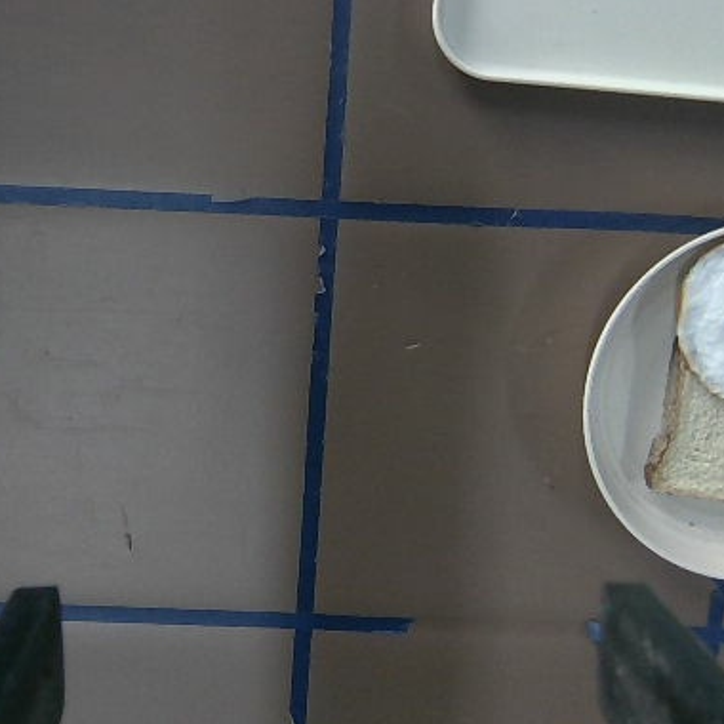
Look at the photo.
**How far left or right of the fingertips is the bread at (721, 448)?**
Should be 24.1 centimeters right.

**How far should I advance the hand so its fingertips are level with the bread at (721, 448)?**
Roughly 32.1 centimeters.

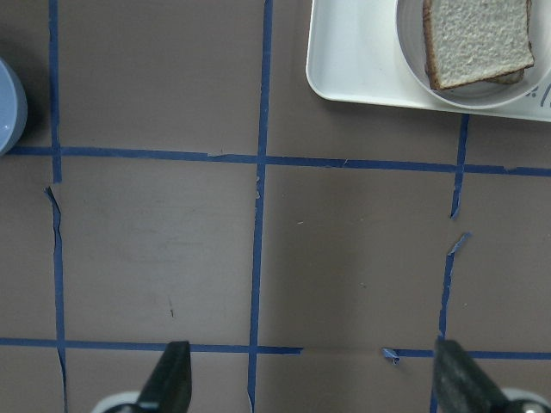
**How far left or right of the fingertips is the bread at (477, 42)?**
Should be 20.1 centimeters right.

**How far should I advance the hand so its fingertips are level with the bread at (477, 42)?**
Roughly 29.8 centimeters.

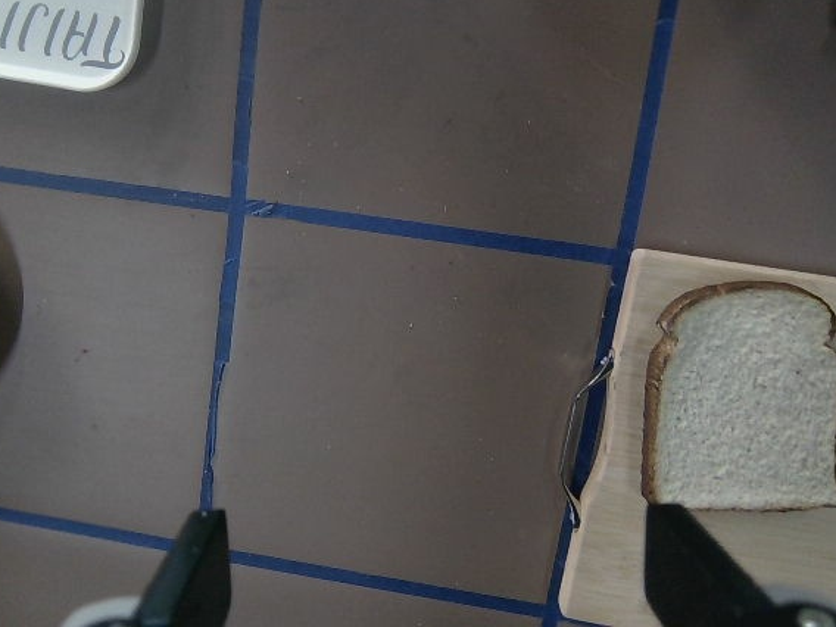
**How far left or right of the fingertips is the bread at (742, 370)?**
Should be 19.0 centimeters right.

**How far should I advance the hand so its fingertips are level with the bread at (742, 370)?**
Roughly 22.3 centimeters.

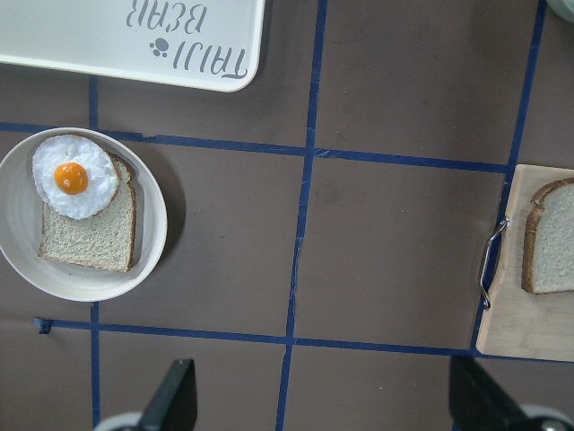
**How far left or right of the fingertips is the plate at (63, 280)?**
Should be 28.4 centimeters left.

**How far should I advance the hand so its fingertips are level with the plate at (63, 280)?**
Roughly 33.5 centimeters.

